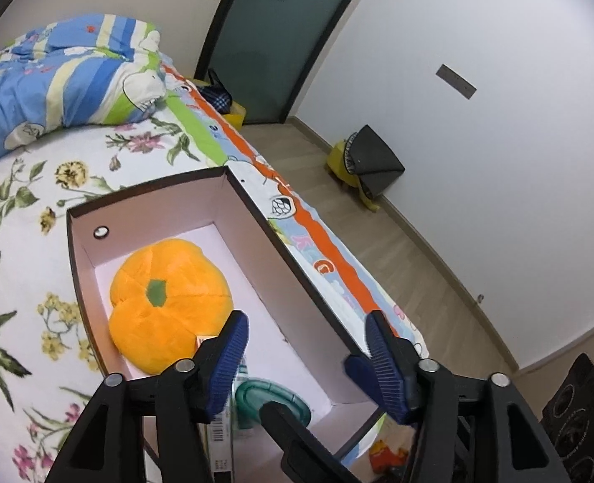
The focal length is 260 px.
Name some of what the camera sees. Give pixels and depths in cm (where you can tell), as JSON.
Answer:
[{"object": "dark green plastic bottle", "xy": [267, 400]}, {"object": "open brown cardboard box", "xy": [276, 239], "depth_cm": 26.8}]

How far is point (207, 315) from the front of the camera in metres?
0.22

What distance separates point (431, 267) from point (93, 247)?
1.75 m

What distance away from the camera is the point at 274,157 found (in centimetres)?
157.1

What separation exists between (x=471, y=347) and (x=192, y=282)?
5.596 feet

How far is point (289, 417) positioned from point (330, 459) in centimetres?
2.4

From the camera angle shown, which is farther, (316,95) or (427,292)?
(316,95)

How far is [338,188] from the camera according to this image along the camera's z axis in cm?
163.0

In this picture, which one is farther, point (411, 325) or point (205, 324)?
point (411, 325)

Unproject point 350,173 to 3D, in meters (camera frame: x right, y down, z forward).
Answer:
(0.305, -0.396, 1.430)

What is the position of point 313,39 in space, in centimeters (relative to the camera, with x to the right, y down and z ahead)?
(9.0, -136.0, 133.7)

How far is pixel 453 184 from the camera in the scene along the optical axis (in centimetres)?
132.8

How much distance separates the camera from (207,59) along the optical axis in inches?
41.78

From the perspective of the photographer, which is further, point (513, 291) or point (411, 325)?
point (513, 291)

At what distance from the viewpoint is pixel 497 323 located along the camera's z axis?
53.23 inches

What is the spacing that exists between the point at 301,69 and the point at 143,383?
6.416 feet

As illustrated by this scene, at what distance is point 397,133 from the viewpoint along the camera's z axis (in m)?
1.45

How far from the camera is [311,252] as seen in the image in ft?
1.46
